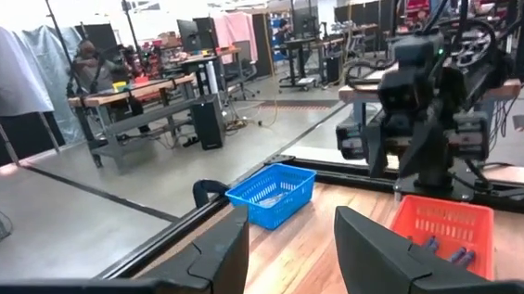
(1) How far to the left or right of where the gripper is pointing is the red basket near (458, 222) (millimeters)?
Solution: right by 266
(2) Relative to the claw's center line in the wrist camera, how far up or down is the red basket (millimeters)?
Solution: down by 165
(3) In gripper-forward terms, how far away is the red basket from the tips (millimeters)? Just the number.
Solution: 286
